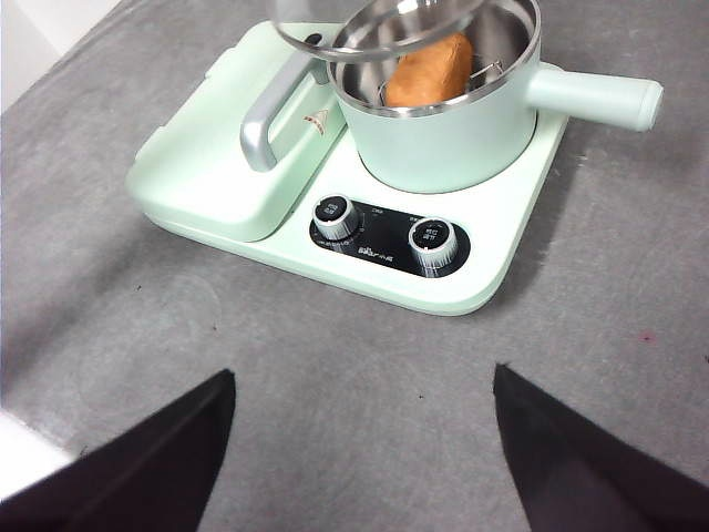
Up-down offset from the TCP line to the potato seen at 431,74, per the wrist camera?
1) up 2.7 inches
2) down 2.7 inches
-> 1
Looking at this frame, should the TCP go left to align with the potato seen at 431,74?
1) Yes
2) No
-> 2
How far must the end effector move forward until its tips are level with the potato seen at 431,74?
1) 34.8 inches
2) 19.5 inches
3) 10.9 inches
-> 3
